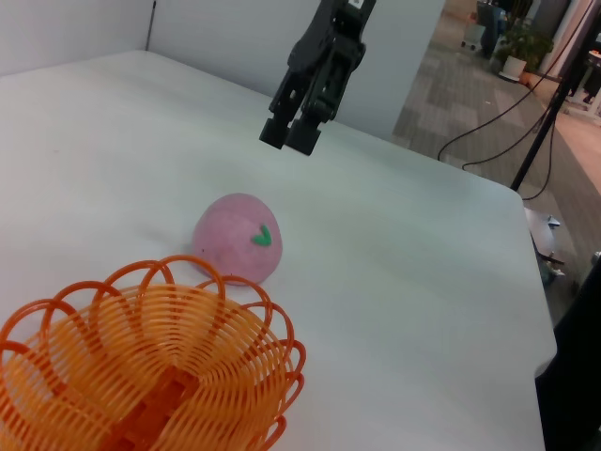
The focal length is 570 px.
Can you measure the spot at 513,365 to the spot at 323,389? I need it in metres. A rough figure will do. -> 0.15
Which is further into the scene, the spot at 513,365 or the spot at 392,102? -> spot at 392,102
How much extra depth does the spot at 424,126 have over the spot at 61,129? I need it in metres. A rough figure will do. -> 2.28
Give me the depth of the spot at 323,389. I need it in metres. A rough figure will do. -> 0.31
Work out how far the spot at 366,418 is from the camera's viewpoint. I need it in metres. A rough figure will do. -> 0.30
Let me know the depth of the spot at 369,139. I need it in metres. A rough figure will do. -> 0.74
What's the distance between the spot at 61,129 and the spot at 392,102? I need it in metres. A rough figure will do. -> 0.42
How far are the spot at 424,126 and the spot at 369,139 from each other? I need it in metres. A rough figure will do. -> 2.16
